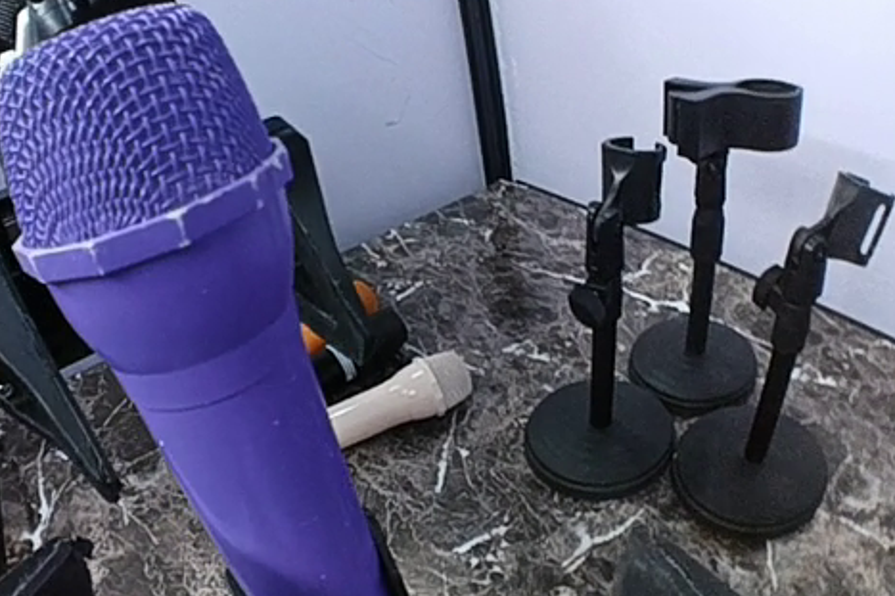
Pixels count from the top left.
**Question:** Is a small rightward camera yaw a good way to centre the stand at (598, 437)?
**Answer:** yes

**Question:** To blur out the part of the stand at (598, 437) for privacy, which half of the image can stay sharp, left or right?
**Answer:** left

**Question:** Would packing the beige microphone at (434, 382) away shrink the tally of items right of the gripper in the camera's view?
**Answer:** yes

